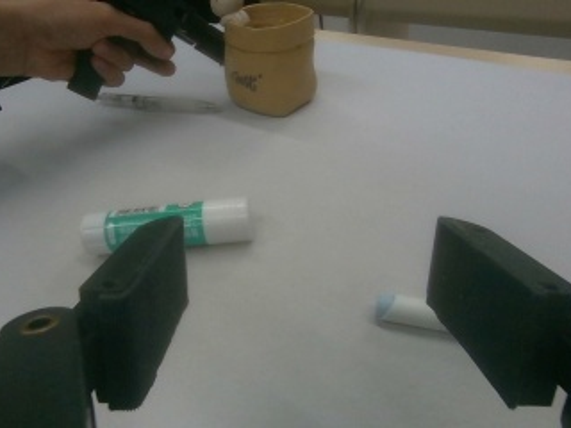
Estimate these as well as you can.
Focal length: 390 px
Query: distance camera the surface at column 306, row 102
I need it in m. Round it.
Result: Approximately 0.36 m.
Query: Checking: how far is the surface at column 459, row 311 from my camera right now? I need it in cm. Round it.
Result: Approximately 9 cm.
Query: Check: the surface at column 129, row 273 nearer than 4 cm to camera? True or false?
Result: false
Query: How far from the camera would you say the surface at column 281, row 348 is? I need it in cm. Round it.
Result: Somewhere near 18 cm.
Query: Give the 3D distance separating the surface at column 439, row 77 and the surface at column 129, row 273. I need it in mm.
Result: Roughly 399 mm.
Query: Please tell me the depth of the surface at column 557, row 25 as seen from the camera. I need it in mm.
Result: 1430 mm, roughly.
